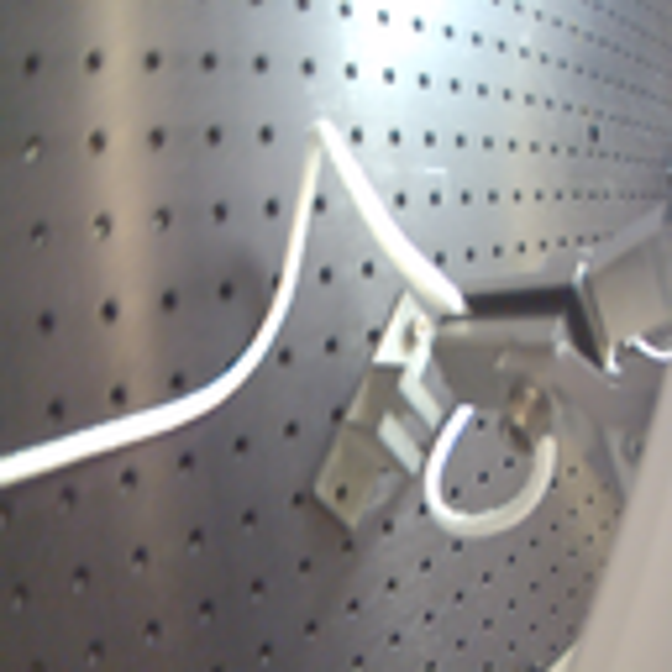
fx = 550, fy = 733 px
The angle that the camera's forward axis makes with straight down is 34°.
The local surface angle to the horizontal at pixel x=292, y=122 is 0°.
